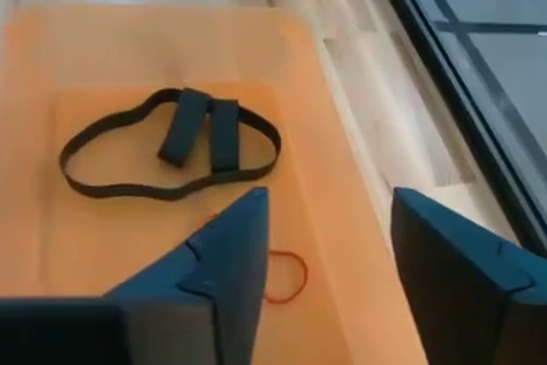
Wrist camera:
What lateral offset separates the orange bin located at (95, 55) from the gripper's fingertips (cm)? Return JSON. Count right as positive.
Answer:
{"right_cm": -14.8}
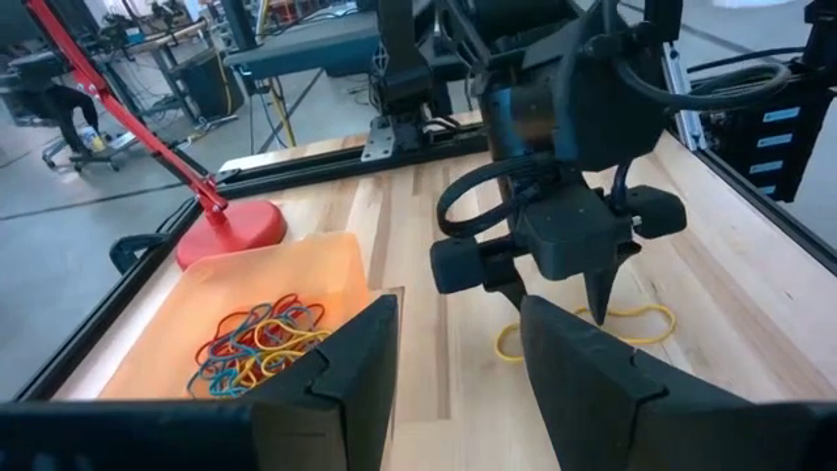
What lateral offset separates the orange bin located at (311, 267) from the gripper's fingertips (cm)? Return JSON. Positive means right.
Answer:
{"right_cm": -12.6}
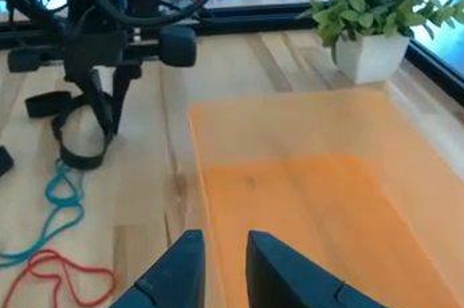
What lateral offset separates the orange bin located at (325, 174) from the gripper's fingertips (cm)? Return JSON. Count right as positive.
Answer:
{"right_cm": 11.8}
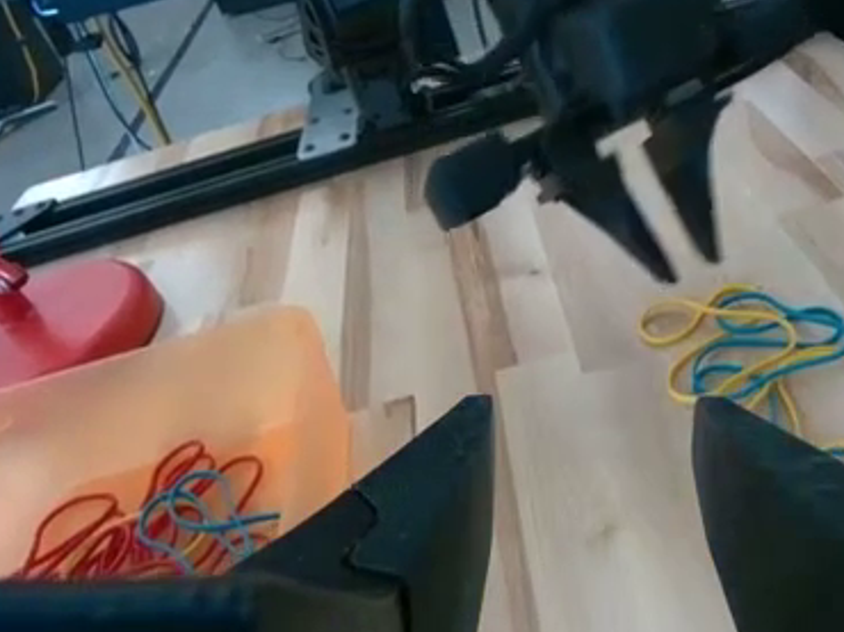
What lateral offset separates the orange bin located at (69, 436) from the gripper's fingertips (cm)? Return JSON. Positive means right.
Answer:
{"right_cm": -25.1}
